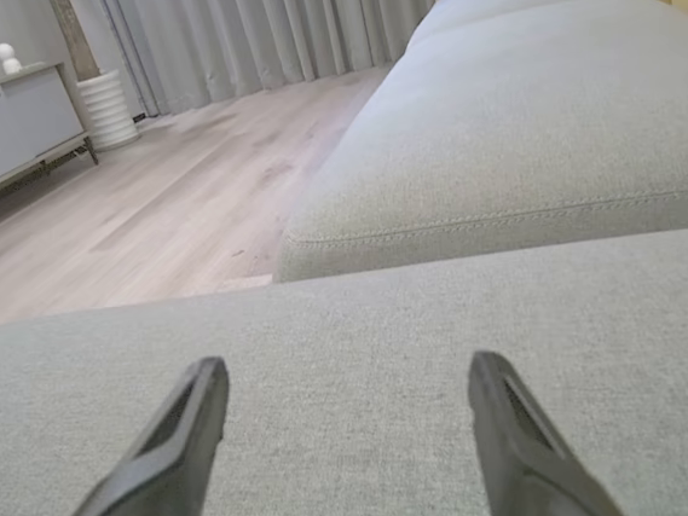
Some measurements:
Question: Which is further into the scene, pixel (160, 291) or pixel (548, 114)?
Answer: Farther: pixel (160, 291)

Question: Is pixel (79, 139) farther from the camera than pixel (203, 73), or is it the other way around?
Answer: Pixel (203, 73) is farther.

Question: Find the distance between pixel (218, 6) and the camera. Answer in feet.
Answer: It's roughly 11.9 feet from the lens.

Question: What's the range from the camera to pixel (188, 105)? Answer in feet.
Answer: 12.9 feet or so.

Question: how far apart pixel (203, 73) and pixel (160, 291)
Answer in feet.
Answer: The distance is about 9.0 feet.

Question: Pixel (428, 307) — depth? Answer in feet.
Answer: Depth: 1.0 feet.

